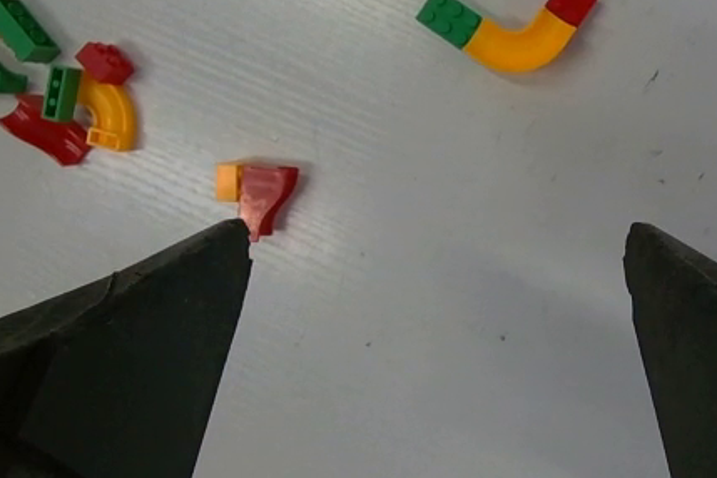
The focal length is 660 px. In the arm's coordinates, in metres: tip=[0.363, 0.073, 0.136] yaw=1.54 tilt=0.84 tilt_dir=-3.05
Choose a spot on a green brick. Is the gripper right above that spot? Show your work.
Green brick: at (7, 15)
Spot straight below the gripper: (489, 187)
Gap right in the picture ≈ -0.208 m
Gap up in the picture ≈ 0.073 m
Picture right, in the arm's axes = (cos(yaw), sin(yaw)) = (cos(1.54), sin(1.54)) = (0.031, 1.000)
Picture up, in the arm's axes = (-sin(yaw), cos(yaw)) = (-1.000, 0.031)
Move = gap right * picture right + gap up * picture up = -0.208 * (0.031, 1.000) + 0.073 * (-1.000, 0.031) = (-0.079, -0.206) m
Goal = tip + move = (0.363, 0.073) + (-0.079, -0.206) = (0.284, -0.133) m
Length of the move = sqrt((-0.079)^2 + (-0.206)^2) = 0.221 m
Lined up (within 0.02 m)? 0.221 >= 0.02, so no
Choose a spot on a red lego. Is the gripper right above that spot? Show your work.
Red lego: at (104, 62)
Spot straight below the gripper: (489, 187)
Gap right in the picture ≈ -0.163 m
Gap up in the picture ≈ 0.052 m
Picture right, in the arm's axes = (cos(yaw), sin(yaw)) = (cos(1.54), sin(1.54)) = (0.031, 1.000)
Picture up, in the arm's axes = (-sin(yaw), cos(yaw)) = (-1.000, 0.031)
Move = gap right * picture right + gap up * picture up = -0.163 * (0.031, 1.000) + 0.052 * (-1.000, 0.031) = (-0.057, -0.161) m
Goal = tip + move = (0.363, 0.073) + (-0.057, -0.161) = (0.306, -0.088) m
Length of the move = sqrt((-0.057)^2 + (-0.161)^2) = 0.171 m
Lined up (within 0.02 m)? 0.171 >= 0.02, so no
